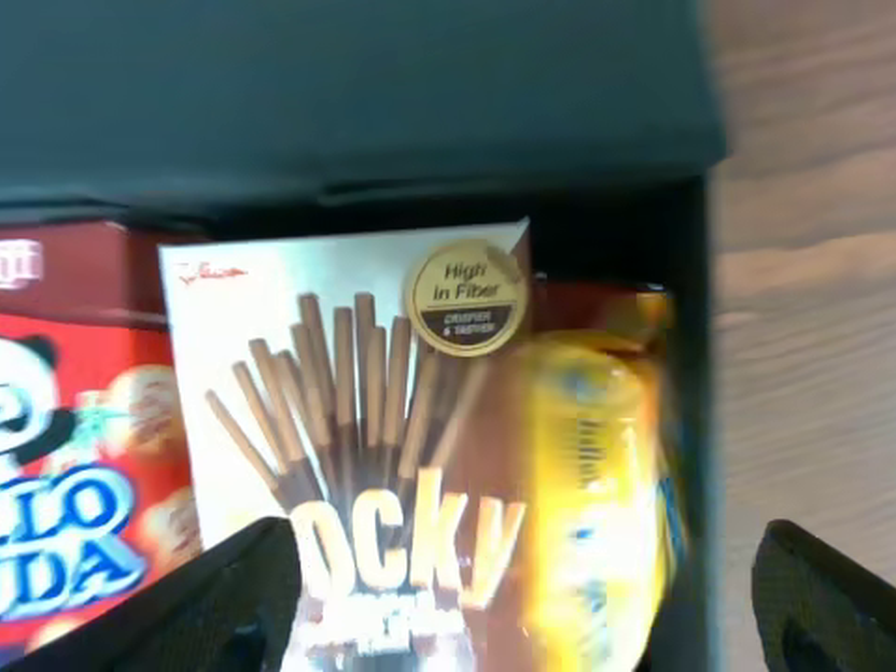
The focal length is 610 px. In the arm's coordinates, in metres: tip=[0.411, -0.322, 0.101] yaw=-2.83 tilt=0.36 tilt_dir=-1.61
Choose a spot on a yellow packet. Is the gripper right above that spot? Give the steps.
Yellow packet: pixel (602, 465)
Spot straight below the gripper: (496, 474)
Error right in the image ≈ 0.022 m
Error up in the image ≈ 0.001 m
Image right, in the arm's axes = (cos(yaw), sin(yaw)) = (cos(-2.83), sin(-2.83)) = (-0.952, -0.307)
Image up, in the arm's axes = (-sin(yaw), cos(yaw)) = (0.307, -0.952)
Move = error right * image right + error up * image up = 0.022 * (-0.952, -0.307) + 0.001 * (0.307, -0.952) = (-0.021, -0.008) m
Goal = tip + move = (0.411, -0.322) + (-0.021, -0.008) = (0.390, -0.330) m
Distance to move = sqrt((-0.021)^2 + (-0.008)^2) = 0.022 m
Lined up (within 0.02 m)? 0.022 >= 0.02, so no
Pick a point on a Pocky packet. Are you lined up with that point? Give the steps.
Pocky packet: pixel (368, 465)
Spot straight below the gripper: (496, 474)
Error right in the image ≈ -0.027 m
Error up in the image ≈ 0.002 m
Image right, in the arm's axes = (cos(yaw), sin(yaw)) = (cos(-2.83), sin(-2.83)) = (-0.952, -0.307)
Image up, in the arm's axes = (-sin(yaw), cos(yaw)) = (0.307, -0.952)
Move = error right * image right + error up * image up = -0.027 * (-0.952, -0.307) + 0.002 * (0.307, -0.952) = (0.026, 0.006) m
Goal = tip + move = (0.411, -0.322) + (0.026, 0.006) = (0.437, -0.316) m
Distance to move = sqrt(0.026^2 + 0.006^2) = 0.027 m
Lined up (within 0.02 m)? 0.027 >= 0.02, so no
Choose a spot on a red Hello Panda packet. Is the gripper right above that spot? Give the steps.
Red Hello Panda packet: pixel (32, 465)
Spot straight below the gripper: (496, 474)
Error right in the image ≈ -0.094 m
Error up in the image ≈ 0.003 m
Image right, in the arm's axes = (cos(yaw), sin(yaw)) = (cos(-2.83), sin(-2.83)) = (-0.952, -0.307)
Image up, in the arm's axes = (-sin(yaw), cos(yaw)) = (0.307, -0.952)
Move = error right * image right + error up * image up = -0.094 * (-0.952, -0.307) + 0.003 * (0.307, -0.952) = (0.090, 0.026) m
Goal = tip + move = (0.411, -0.322) + (0.090, 0.026) = (0.501, -0.296) m
Distance to move = sqrt(0.090^2 + 0.026^2) = 0.094 m
Lined up (within 0.02 m)? 0.094 >= 0.02, so no
